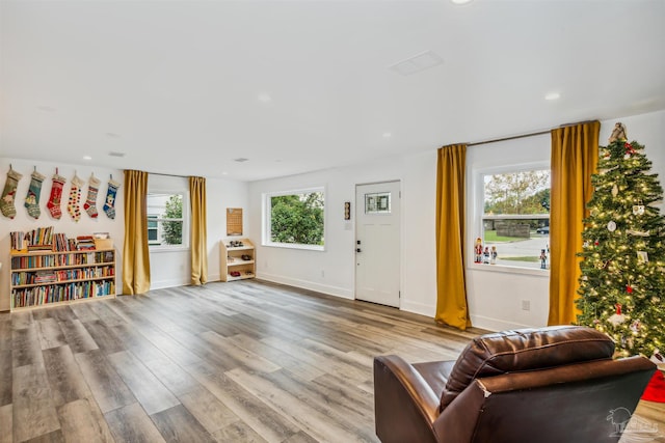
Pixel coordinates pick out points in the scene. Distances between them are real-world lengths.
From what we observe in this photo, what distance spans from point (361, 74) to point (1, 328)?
5.37m

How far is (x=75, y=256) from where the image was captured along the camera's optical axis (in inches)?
219

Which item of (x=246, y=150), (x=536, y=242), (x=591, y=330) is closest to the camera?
(x=591, y=330)

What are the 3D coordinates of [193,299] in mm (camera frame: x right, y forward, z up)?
(-2402, 5742, -1349)

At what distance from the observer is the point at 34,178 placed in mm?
5305

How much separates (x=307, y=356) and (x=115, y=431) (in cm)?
165

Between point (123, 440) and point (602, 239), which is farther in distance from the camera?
point (602, 239)

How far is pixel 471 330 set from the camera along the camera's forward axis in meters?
4.13

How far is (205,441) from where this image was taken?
6.73ft

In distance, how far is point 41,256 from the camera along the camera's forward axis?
17.3ft

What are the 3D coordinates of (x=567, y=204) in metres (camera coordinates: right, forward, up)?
(2.42, 3.42, 0.17)

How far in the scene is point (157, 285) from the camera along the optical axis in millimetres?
6582

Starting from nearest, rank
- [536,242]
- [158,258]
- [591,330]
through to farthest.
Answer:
[591,330], [536,242], [158,258]

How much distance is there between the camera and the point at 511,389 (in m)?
1.09

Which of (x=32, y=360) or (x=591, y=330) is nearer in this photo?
(x=591, y=330)

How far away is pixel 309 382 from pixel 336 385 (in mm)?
234

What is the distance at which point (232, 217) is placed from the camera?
25.4 feet

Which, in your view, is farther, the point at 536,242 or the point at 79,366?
the point at 536,242

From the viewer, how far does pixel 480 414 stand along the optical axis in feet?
3.63

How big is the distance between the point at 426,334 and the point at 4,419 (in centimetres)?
377

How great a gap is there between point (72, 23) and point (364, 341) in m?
3.54

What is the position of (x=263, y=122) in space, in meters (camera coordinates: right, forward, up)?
(-0.70, 3.37, 1.00)

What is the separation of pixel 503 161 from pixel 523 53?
2.20m
